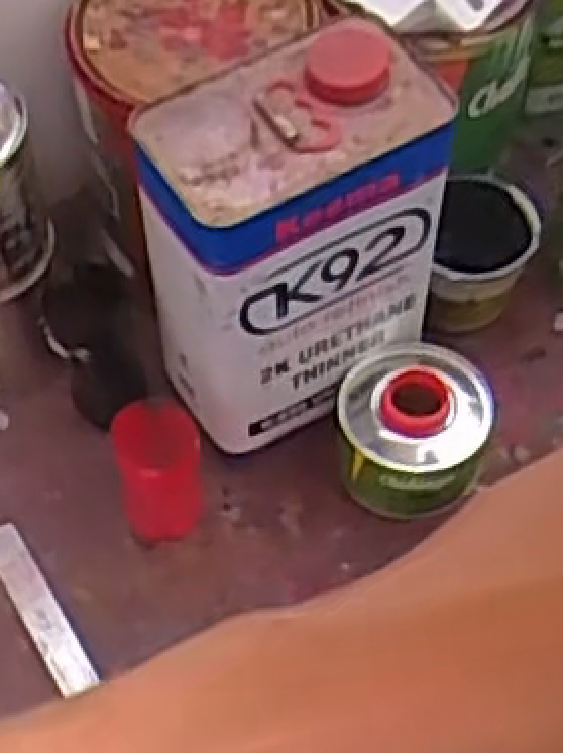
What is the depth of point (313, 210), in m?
0.734
